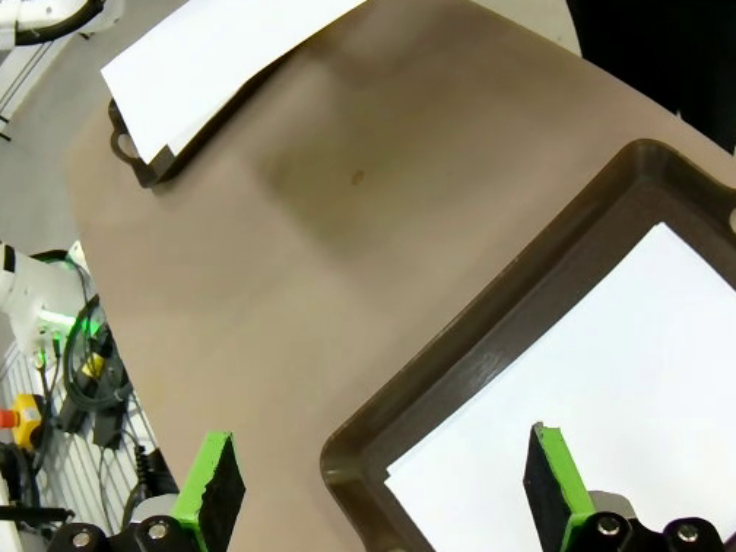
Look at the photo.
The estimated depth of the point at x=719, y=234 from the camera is 345 millimetres.
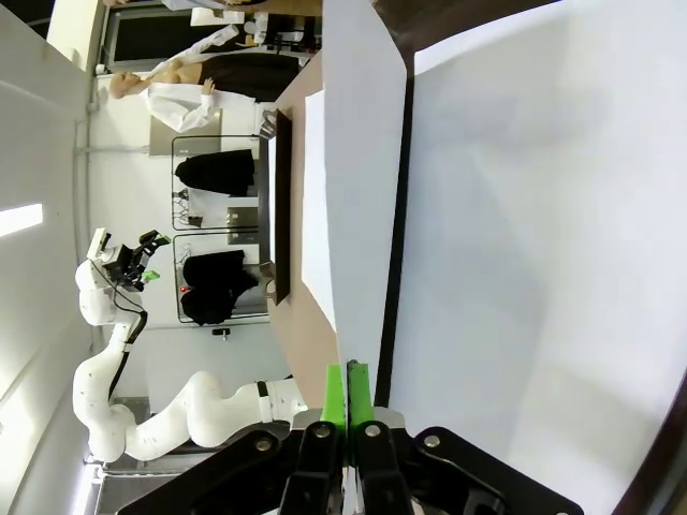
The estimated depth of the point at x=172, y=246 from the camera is 4365 millimetres.
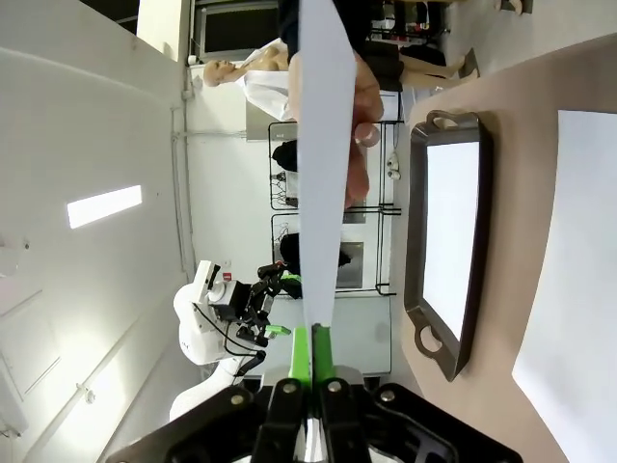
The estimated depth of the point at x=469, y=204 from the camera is 464 millimetres.
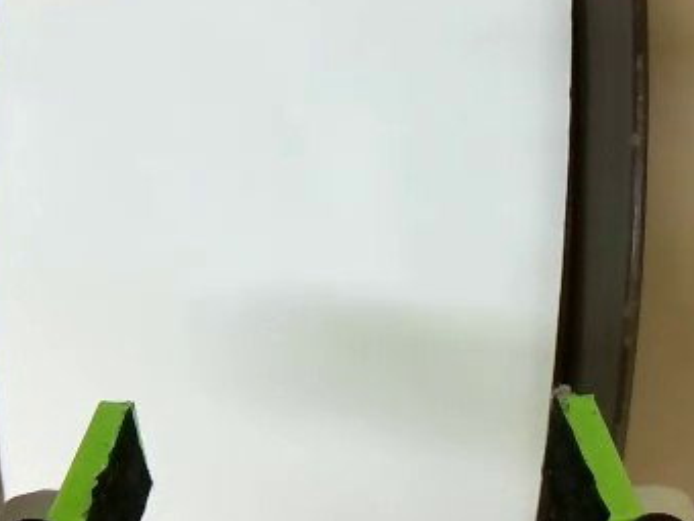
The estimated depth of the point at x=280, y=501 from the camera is 236 millimetres.
